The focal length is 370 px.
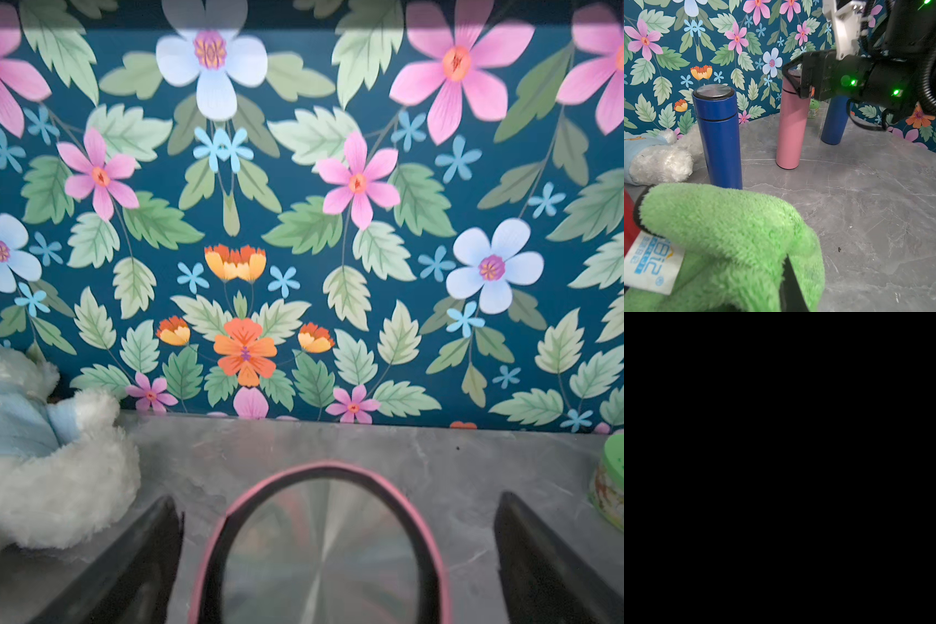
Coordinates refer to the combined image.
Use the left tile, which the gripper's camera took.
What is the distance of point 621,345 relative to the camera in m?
0.358

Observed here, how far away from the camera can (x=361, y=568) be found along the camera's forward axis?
0.299 ft

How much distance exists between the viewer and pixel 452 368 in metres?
0.391

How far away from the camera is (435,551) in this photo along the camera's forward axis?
96mm

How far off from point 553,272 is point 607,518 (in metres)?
0.211

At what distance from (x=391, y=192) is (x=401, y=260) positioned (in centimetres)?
6.1

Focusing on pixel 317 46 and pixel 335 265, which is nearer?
pixel 317 46

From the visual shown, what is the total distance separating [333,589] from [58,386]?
1.606ft

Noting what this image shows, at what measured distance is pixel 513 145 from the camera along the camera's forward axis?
285mm

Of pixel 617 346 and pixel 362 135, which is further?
pixel 617 346

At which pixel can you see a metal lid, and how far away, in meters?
(321, 558), 0.092 meters

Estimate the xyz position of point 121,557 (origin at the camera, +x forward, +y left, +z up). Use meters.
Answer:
(0.073, 0.036, -0.044)

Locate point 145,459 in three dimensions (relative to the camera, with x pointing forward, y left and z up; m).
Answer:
(0.388, 0.168, -0.140)

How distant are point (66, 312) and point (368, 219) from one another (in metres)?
0.338

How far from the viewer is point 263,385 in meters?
0.432

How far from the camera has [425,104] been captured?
0.279 m

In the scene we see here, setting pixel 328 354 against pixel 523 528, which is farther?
pixel 328 354

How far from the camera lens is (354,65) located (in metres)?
0.273
